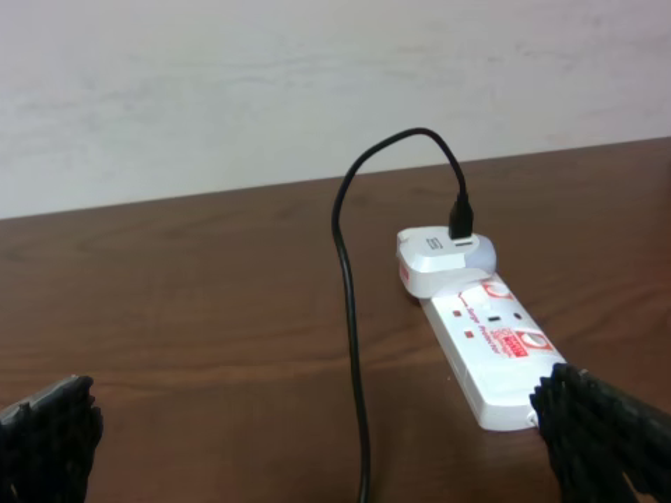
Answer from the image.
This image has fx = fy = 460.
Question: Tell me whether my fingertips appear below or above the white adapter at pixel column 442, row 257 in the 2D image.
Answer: below

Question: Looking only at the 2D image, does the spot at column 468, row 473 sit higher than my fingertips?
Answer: no

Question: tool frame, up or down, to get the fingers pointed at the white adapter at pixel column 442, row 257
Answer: down

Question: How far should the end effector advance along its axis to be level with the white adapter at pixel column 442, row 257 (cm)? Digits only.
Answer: 22.2

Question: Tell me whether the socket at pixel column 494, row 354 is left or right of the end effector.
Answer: right

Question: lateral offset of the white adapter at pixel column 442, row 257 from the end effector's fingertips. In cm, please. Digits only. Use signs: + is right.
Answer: 9.7

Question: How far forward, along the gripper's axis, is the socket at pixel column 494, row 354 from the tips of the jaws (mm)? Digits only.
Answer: 159

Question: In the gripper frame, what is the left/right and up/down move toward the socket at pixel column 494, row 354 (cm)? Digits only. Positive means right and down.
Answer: (11.7, 10.6)

